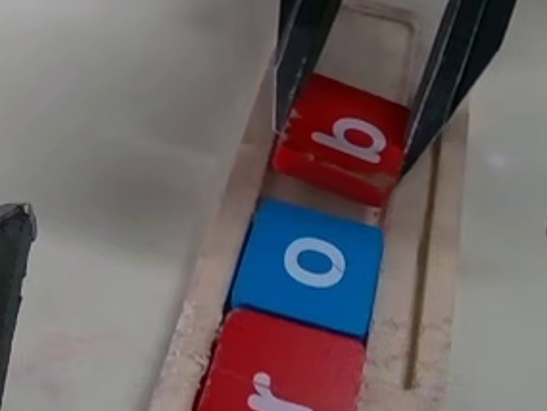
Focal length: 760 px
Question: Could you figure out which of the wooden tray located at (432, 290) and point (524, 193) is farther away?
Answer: point (524, 193)

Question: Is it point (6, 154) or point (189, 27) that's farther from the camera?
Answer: point (189, 27)

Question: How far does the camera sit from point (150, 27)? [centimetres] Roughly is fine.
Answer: 24cm

